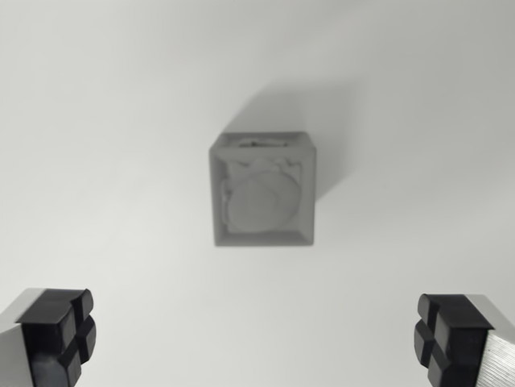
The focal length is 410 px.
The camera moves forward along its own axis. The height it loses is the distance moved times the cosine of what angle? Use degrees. 16
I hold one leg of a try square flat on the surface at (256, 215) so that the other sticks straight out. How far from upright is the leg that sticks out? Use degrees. 1
